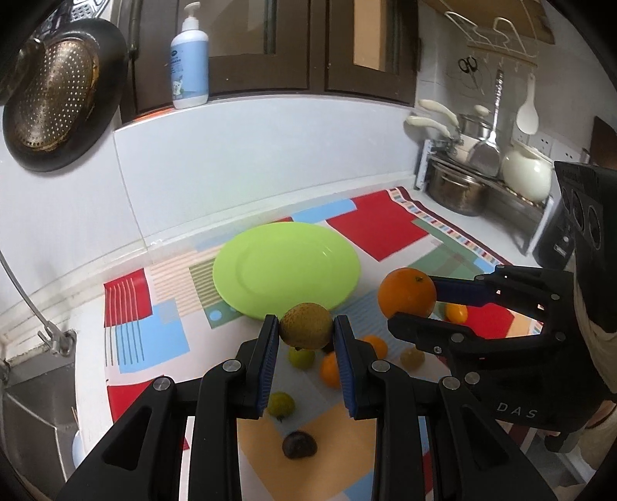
Which of the spot at (228, 89) and the yellowish-brown fruit @ (306, 325) is at the front, depth-wise?
(a) the spot at (228, 89)
(b) the yellowish-brown fruit @ (306, 325)
(b) the yellowish-brown fruit @ (306, 325)
Say the depth of the spot at (296, 121).
(a) 36.5 cm
(b) 70.0 cm
(a) 36.5 cm
ok so the spot at (350, 93) and the spot at (419, 294), which one is further away from the camera in this shot
(a) the spot at (350, 93)
(b) the spot at (419, 294)
(a) the spot at (350, 93)
The spot at (412, 313) or the spot at (361, 385), which one's closer?
(a) the spot at (361, 385)
(b) the spot at (412, 313)
(a) the spot at (361, 385)
Give me the depth of the spot at (142, 160).
(a) 26.1 cm
(b) 44.1 cm
(c) 15.4 cm
(a) 26.1 cm
